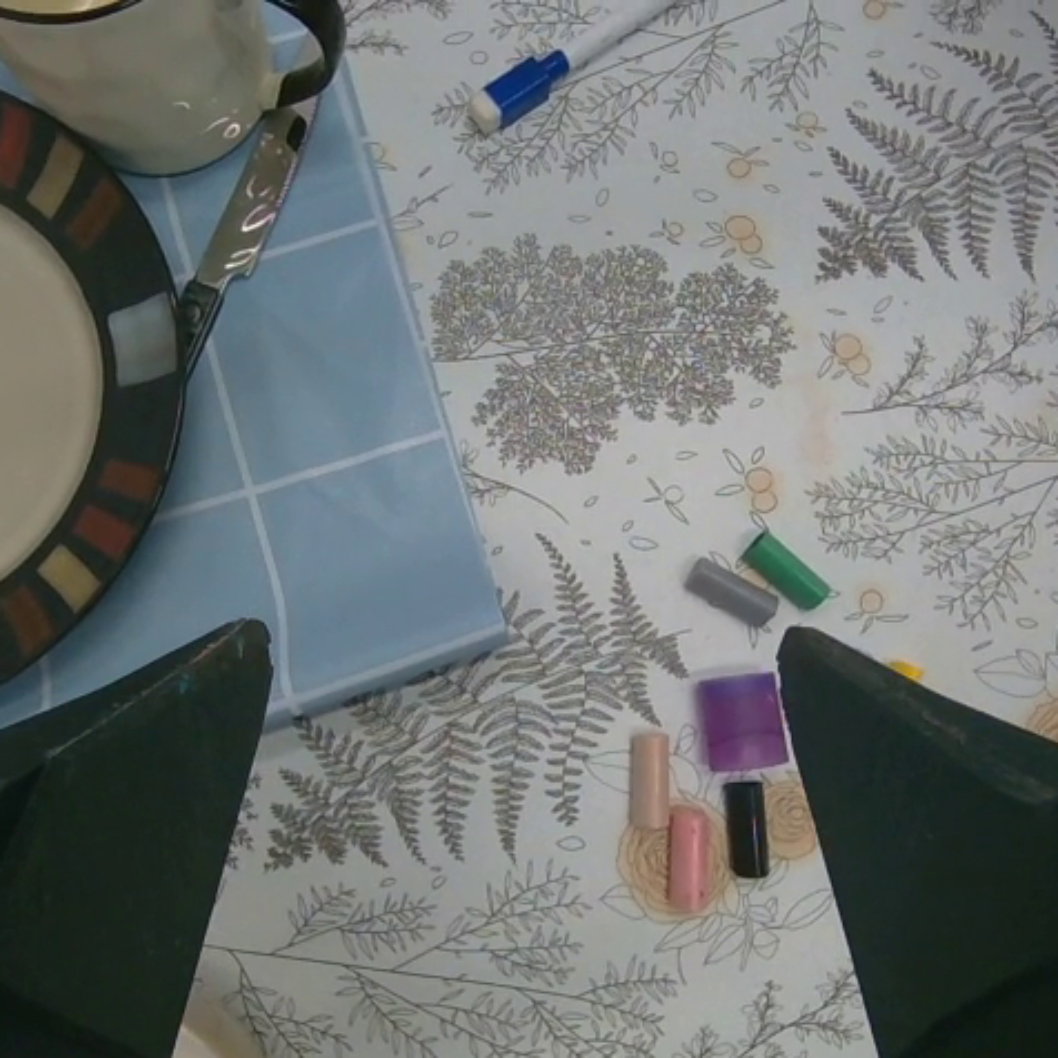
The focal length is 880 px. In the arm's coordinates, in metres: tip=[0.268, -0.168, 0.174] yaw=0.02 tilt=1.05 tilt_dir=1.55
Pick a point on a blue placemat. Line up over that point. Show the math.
Blue placemat: at (338, 423)
Where the gripper would land: (498, 669)
Error right in the image ≈ -0.058 m
Error up in the image ≈ 0.085 m
Image right, in the arm's axes = (cos(yaw), sin(yaw)) = (cos(0.02), sin(0.02)) = (1.000, 0.020)
Image up, in the arm's axes = (-sin(yaw), cos(yaw)) = (-0.020, 1.000)
Move = error right * image right + error up * image up = -0.058 * (1.000, 0.020) + 0.085 * (-0.020, 1.000) = (-0.060, 0.084) m
Target = tip + move = (0.268, -0.168) + (-0.060, 0.084) = (0.208, -0.084) m
Distance to move = sqrt((-0.060)^2 + 0.084^2) = 0.103 m
Lined up already (within 0.02 m)? 0.103 >= 0.02, so no
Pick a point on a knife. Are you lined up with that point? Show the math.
Knife: at (243, 218)
Where the gripper would land: (498, 669)
Error right in the image ≈ -0.095 m
Error up in the image ≈ 0.159 m
Image right, in the arm's axes = (cos(yaw), sin(yaw)) = (cos(0.02), sin(0.02)) = (1.000, 0.020)
Image up, in the arm's axes = (-sin(yaw), cos(yaw)) = (-0.020, 1.000)
Move = error right * image right + error up * image up = -0.095 * (1.000, 0.020) + 0.159 * (-0.020, 1.000) = (-0.098, 0.157) m
Target = tip + move = (0.268, -0.168) + (-0.098, 0.157) = (0.170, -0.011) m
Distance to move = sqrt((-0.098)^2 + 0.157^2) = 0.185 m
Lined up (within 0.02 m)? 0.185 >= 0.02, so no
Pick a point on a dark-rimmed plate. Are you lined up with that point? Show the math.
Dark-rimmed plate: at (105, 478)
Where the gripper would land: (498, 669)
Error right in the image ≈ -0.131 m
Error up in the image ≈ 0.060 m
Image right, in the arm's axes = (cos(yaw), sin(yaw)) = (cos(0.02), sin(0.02)) = (1.000, 0.020)
Image up, in the arm's axes = (-sin(yaw), cos(yaw)) = (-0.020, 1.000)
Move = error right * image right + error up * image up = -0.131 * (1.000, 0.020) + 0.060 * (-0.020, 1.000) = (-0.132, 0.057) m
Target = tip + move = (0.268, -0.168) + (-0.132, 0.057) = (0.136, -0.111) m
Distance to move = sqrt((-0.132)^2 + 0.057^2) = 0.144 m
Lined up (within 0.02 m)? 0.144 >= 0.02, so no
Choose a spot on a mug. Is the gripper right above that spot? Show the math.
Mug: at (150, 92)
Where the gripper would land: (498, 669)
Error right in the image ≈ -0.114 m
Error up in the image ≈ 0.175 m
Image right, in the arm's axes = (cos(yaw), sin(yaw)) = (cos(0.02), sin(0.02)) = (1.000, 0.020)
Image up, in the arm's axes = (-sin(yaw), cos(yaw)) = (-0.020, 1.000)
Move = error right * image right + error up * image up = -0.114 * (1.000, 0.020) + 0.175 * (-0.020, 1.000) = (-0.118, 0.173) m
Target = tip + move = (0.268, -0.168) + (-0.118, 0.173) = (0.150, 0.005) m
Distance to move = sqrt((-0.118)^2 + 0.173^2) = 0.209 m
Lined up (within 0.02 m)? 0.209 >= 0.02, so no
